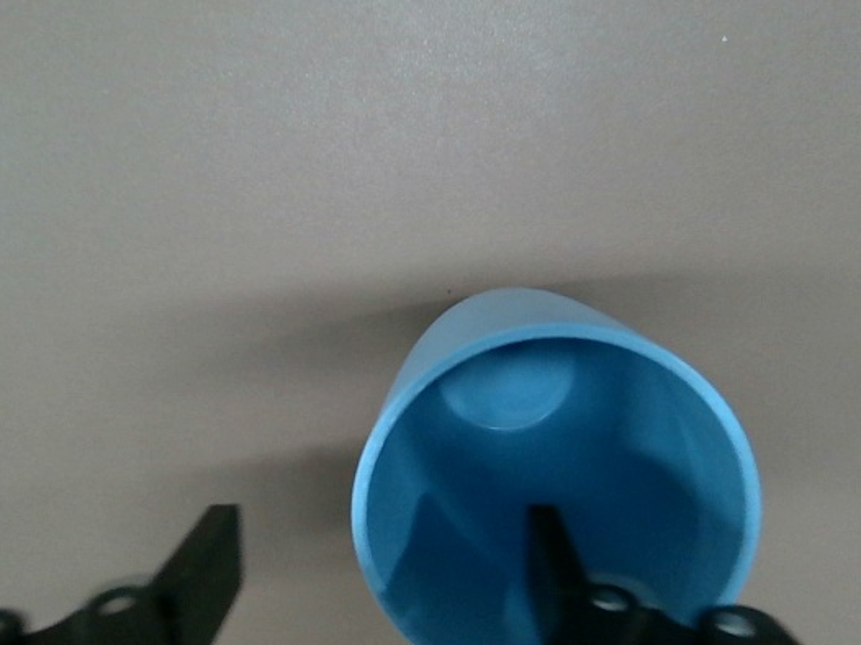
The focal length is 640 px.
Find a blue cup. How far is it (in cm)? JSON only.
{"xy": [527, 398], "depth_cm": 21.5}
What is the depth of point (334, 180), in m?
0.21
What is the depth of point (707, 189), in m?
0.20
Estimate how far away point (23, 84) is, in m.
0.20
